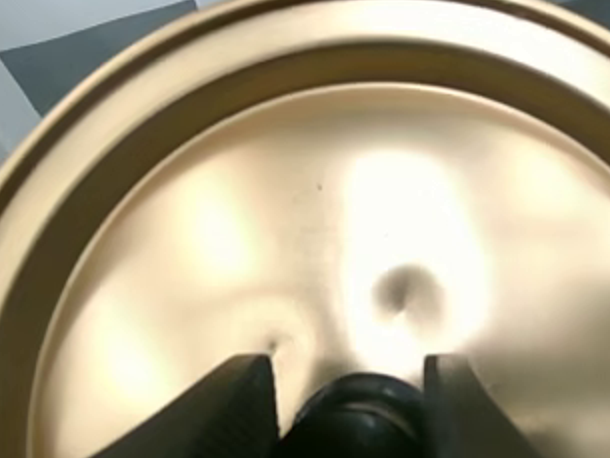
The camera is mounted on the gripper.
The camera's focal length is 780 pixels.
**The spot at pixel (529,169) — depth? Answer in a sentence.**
The spot at pixel (529,169) appears at a camera distance of 14.7 cm.

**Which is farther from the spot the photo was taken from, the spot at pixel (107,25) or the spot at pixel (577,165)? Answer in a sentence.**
Out of the spot at pixel (107,25) and the spot at pixel (577,165), the one further from the camera is the spot at pixel (107,25).

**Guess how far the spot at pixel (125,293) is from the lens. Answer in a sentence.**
In camera coordinates, the spot at pixel (125,293) has a depth of 16.6 cm.

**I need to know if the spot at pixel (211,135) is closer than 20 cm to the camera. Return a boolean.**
true

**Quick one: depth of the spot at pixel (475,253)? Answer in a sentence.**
The distance between the lens and the spot at pixel (475,253) is 14.9 cm.

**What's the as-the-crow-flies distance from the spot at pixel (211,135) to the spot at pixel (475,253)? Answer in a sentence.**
The spot at pixel (211,135) and the spot at pixel (475,253) are 5.9 cm apart.

